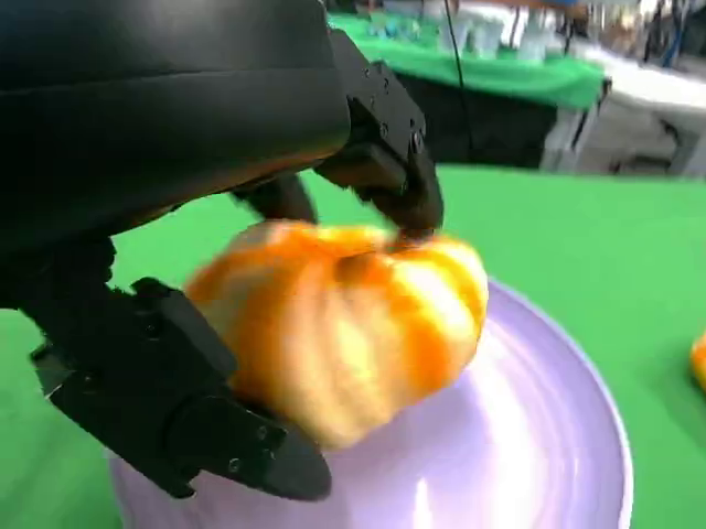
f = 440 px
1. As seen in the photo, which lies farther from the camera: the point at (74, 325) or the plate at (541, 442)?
The plate at (541, 442)
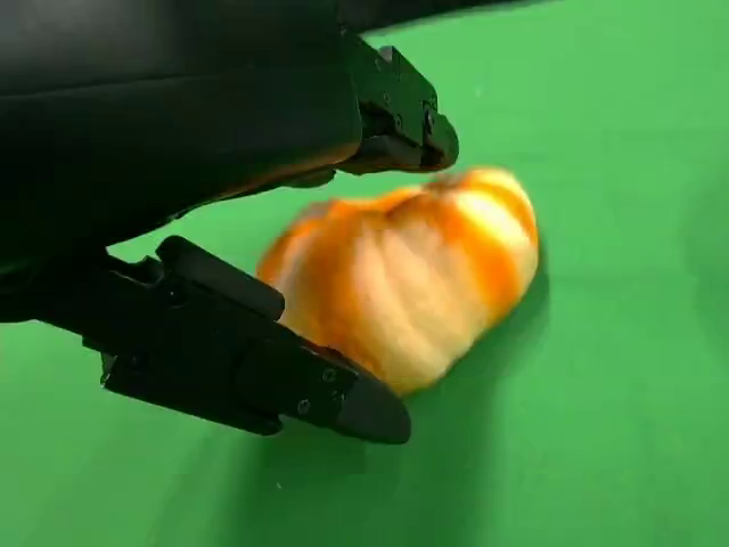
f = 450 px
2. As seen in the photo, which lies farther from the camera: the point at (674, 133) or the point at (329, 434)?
The point at (674, 133)
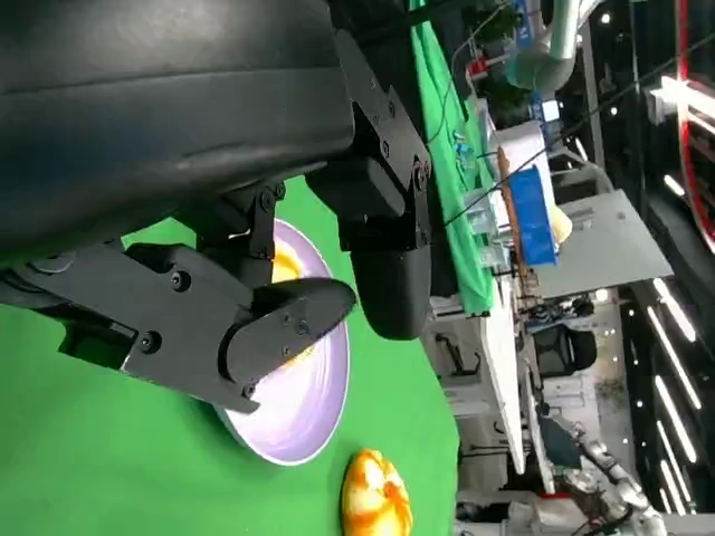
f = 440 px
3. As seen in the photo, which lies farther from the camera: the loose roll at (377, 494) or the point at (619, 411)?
The point at (619, 411)
